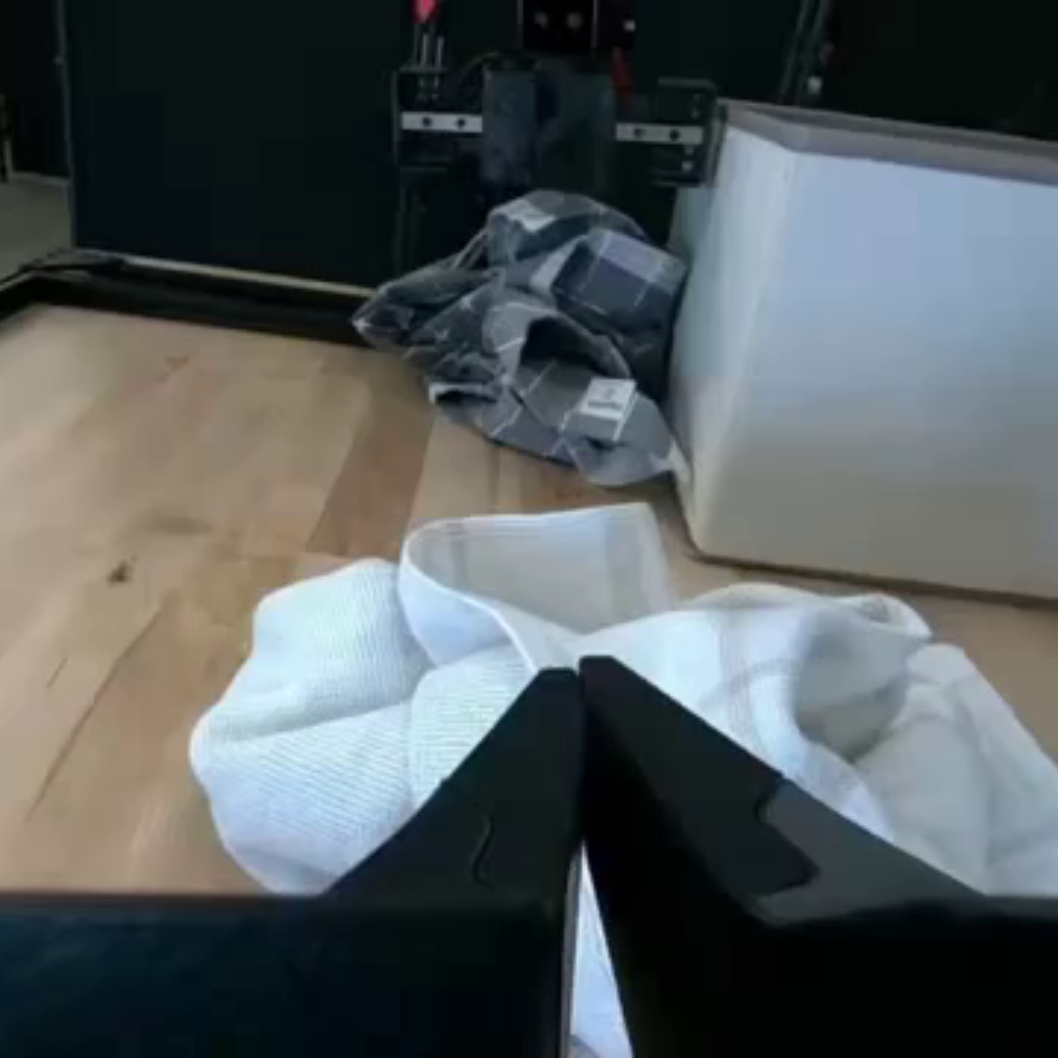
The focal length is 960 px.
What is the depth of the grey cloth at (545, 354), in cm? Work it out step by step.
Real size ≈ 15.1 cm
Opposite edges: (483, 431), (642, 238)
Size in the image = √((642 − 483)² + (431 − 238)²) = 250 px
Distance from the camera = focal length × real size ÷ size in the image = 960 × 15.1 ÷ 250 = 58.0 cm
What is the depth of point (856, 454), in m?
0.465
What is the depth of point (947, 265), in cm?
42.0
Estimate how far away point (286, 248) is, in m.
1.474
